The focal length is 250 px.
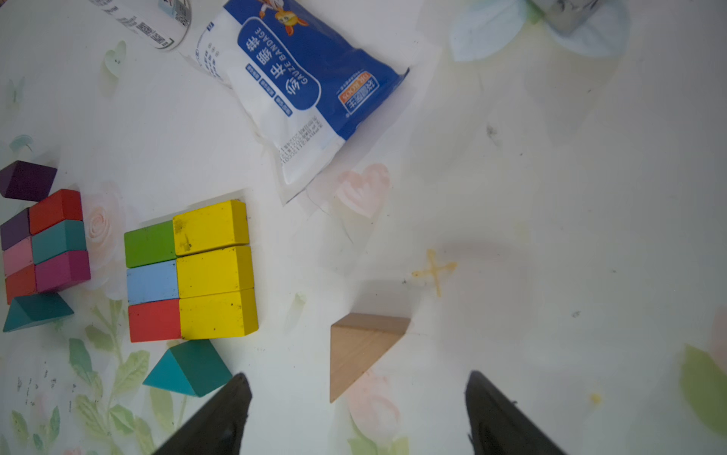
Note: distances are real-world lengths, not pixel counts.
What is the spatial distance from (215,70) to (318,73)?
76 millimetres

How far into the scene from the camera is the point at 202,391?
177mm

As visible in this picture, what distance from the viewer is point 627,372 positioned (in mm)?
124

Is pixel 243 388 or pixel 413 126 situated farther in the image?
pixel 413 126

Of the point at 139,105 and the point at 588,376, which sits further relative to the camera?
the point at 139,105

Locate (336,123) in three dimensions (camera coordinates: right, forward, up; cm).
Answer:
(-1.2, 15.2, 6.3)

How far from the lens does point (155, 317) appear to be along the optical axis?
0.21m

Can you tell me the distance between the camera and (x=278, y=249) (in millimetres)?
190

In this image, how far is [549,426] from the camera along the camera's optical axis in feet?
0.44

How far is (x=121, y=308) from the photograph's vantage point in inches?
9.66

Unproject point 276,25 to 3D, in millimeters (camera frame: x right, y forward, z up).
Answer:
(-49, 155, 121)

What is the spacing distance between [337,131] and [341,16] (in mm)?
86

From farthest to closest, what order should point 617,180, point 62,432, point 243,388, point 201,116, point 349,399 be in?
1. point 62,432
2. point 201,116
3. point 349,399
4. point 617,180
5. point 243,388

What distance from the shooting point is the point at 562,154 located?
13.4cm

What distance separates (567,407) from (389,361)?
0.308ft

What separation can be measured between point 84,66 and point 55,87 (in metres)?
0.06

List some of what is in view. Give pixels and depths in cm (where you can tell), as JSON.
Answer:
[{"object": "tan triangle", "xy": [361, 347], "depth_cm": 13.7}, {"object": "purple triangle", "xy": [25, 179]}]

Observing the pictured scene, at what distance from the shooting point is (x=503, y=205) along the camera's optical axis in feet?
0.47
